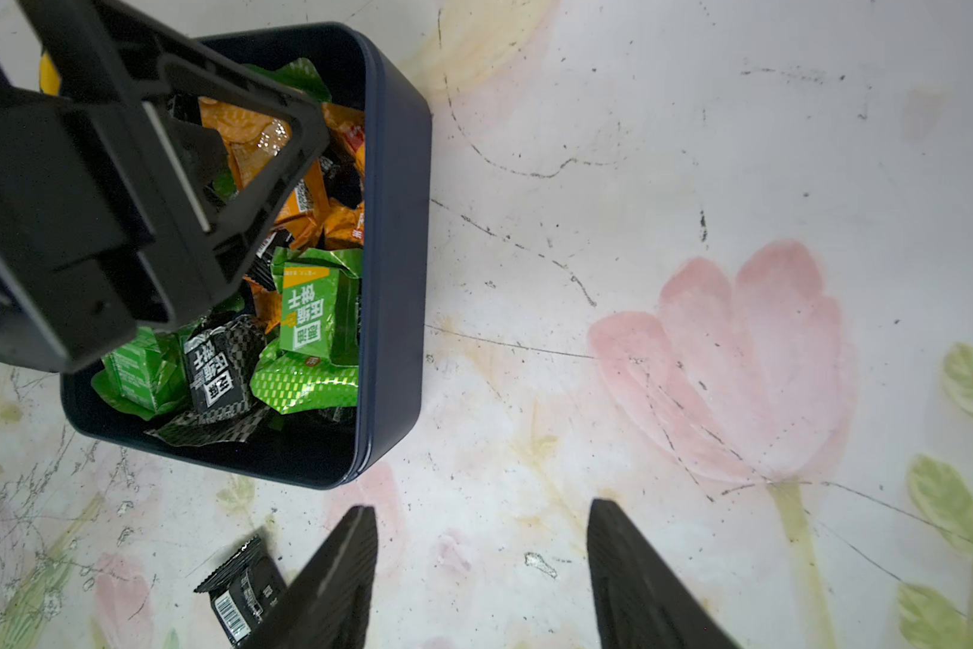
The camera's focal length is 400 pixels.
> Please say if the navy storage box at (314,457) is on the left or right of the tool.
left
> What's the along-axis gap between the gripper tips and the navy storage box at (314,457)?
8.2 cm
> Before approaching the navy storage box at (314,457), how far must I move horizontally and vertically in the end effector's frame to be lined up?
8.2 cm left, 6.7 cm down
